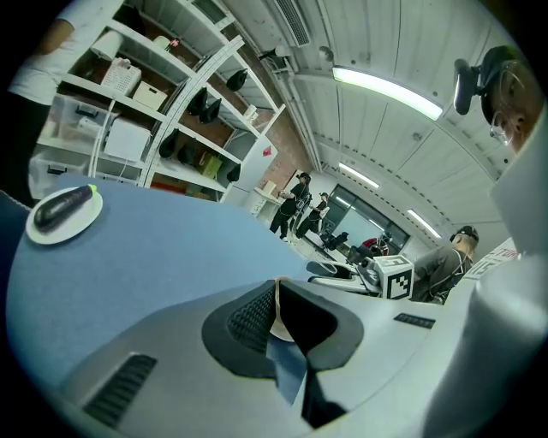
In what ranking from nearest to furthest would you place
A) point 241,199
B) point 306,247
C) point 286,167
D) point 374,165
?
point 241,199 < point 374,165 < point 286,167 < point 306,247

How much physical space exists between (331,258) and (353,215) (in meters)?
1.766

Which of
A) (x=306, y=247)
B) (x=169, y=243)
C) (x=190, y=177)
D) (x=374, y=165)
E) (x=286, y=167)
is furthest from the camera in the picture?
(x=306, y=247)

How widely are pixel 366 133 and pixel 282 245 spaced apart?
2725mm

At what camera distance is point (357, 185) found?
4.191 metres

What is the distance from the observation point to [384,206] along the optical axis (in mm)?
3767

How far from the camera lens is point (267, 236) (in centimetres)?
60.6

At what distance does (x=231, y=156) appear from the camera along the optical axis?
4.537ft

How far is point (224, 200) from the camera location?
1.750 meters

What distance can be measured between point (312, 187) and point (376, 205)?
2.416 m

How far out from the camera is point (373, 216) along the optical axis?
157.67 inches

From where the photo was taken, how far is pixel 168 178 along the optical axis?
134.3cm

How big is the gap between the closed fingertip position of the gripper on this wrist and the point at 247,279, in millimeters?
213

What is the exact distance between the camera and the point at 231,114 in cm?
119.8

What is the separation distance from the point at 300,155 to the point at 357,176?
80.43 inches

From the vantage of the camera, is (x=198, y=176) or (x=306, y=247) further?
(x=306, y=247)

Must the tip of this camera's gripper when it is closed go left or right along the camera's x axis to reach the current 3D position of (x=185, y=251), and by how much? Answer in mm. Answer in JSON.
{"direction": "left", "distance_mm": 195}

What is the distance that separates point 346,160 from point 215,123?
3.430 metres

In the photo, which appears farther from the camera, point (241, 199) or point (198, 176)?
point (241, 199)

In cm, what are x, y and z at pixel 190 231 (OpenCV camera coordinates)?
(-21.5, 3.7, 29.9)

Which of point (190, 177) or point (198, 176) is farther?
point (198, 176)

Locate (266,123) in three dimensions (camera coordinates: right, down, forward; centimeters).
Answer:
(-9.6, -120.6, 145.9)

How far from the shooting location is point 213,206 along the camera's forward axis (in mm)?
517

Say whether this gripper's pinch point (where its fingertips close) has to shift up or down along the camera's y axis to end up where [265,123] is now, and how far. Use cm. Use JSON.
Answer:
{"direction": "up", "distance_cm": 126.4}

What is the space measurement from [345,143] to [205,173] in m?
3.089

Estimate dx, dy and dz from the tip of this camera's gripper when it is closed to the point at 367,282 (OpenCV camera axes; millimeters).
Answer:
(153, 60, 70)

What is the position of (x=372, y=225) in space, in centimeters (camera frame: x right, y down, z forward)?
(351.9, 30.4, 402.3)
